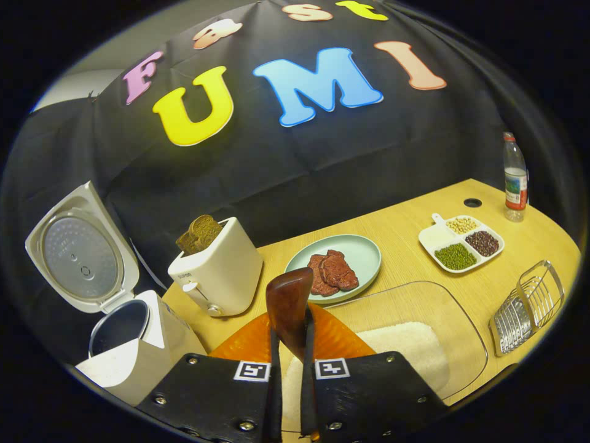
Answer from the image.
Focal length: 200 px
Estimate the distance that separates the white toaster at 217,274 and the dark wooden spoon at 288,298. 28.9 cm
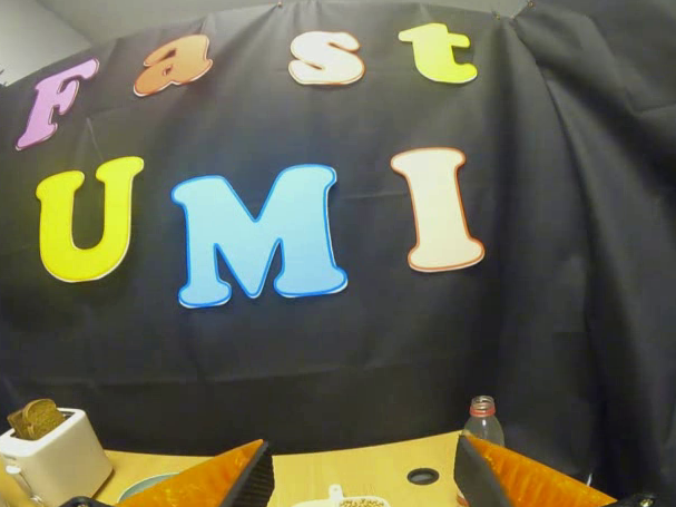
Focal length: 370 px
Estimate the distance that separates the spot at 170,211 and the spot at 456,97. 74.2 cm
